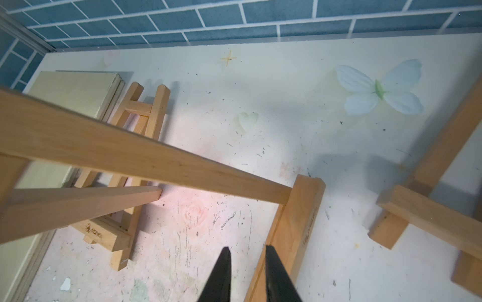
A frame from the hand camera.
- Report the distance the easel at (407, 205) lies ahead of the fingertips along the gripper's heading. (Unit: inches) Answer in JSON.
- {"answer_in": 2}
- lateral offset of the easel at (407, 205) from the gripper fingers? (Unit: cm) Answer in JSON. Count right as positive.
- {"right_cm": 15}
